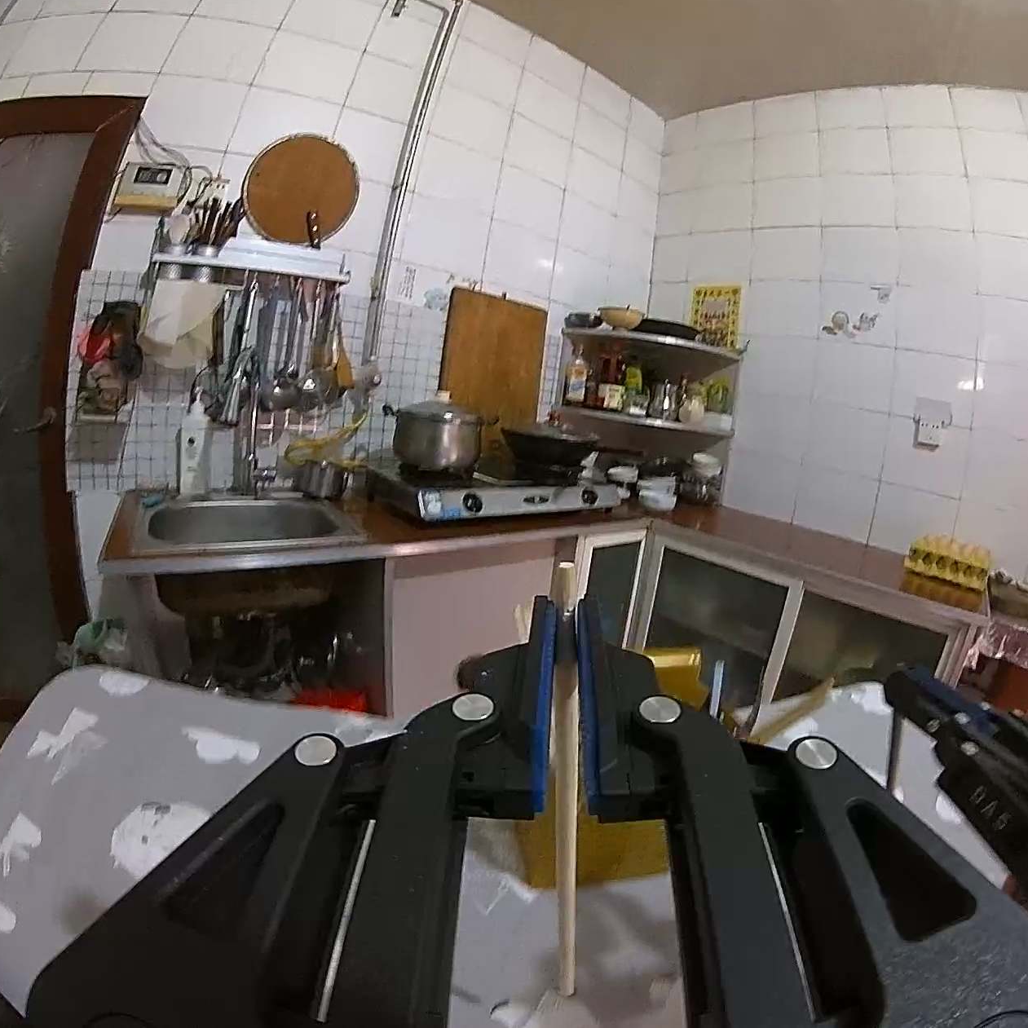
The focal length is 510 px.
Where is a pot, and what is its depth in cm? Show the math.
Pixel: (439, 437)
Endpoints: (392, 445), (494, 420)
Size in the image = √((494 − 392)² + (445 − 420)²) = 105 px
Actual size ≈ 28.7 cm
Depth = focal length × actual size ÷ size in the image = 510 × 28.7 ÷ 105 = 139.4 cm
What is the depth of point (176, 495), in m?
1.049
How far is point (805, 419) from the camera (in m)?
1.813
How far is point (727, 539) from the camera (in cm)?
148.8
